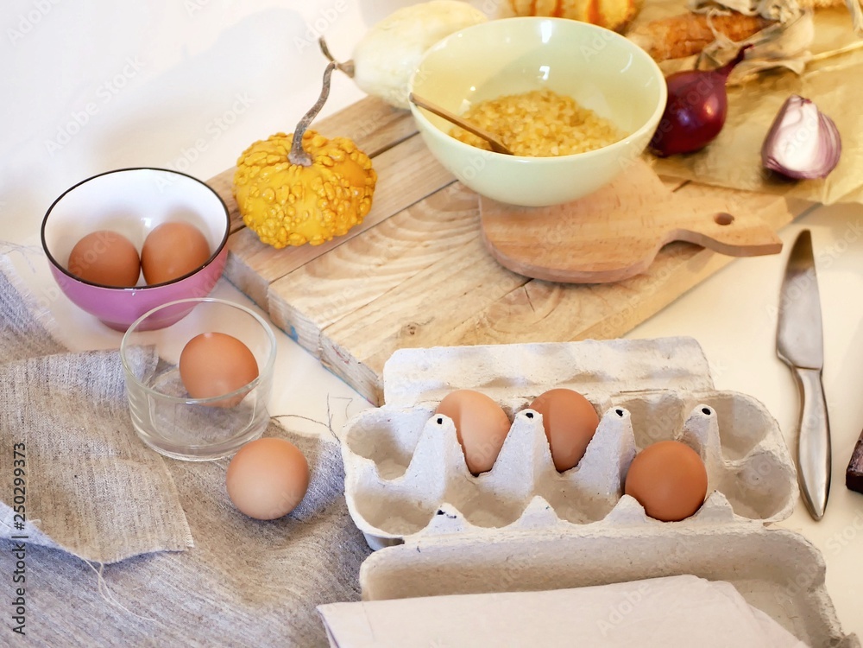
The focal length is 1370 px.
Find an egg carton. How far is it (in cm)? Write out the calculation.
Position in the image: (525, 469)
Endpoints: (345, 452), (777, 428)
Span in the image = sqrt((777 - 345)^2 + (452 - 428)^2) = 433 px
Actual span: about 23.6 cm
Distance from the camera = focal length * actual span / span in the image = 1370 * 23.6 / 433 = 74.7 cm
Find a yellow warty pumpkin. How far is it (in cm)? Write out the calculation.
Position in the image: (304, 184)
Endpoints: (243, 219), (361, 151)
Span in the image = sqrt((361 - 243)^2 + (219 - 151)^2) = 136 px
Actual span: about 8.6 cm
Distance from the camera = focal length * actual span / span in the image = 1370 * 8.6 / 136 = 86.6 cm
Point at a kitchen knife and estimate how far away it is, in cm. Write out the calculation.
Position in the image: (807, 370)
Endpoints: (799, 235), (817, 517)
Span in the image = sqrt((817 - 799)^2 + (517 - 235)^2) = 283 px
Actual span: about 17.4 cm
Distance from the camera = focal length * actual span / span in the image = 1370 * 17.4 / 283 = 84.2 cm
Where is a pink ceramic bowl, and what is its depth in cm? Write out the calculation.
Position in the image: (135, 222)
Endpoints: (45, 251), (229, 224)
Span in the image = sqrt((229 - 45)^2 + (251 - 224)^2) = 186 px
Actual span: about 11.9 cm
Distance from the camera = focal length * actual span / span in the image = 1370 * 11.9 / 186 = 87.7 cm
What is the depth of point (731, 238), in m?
0.867
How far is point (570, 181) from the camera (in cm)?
84.7
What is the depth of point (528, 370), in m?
0.783
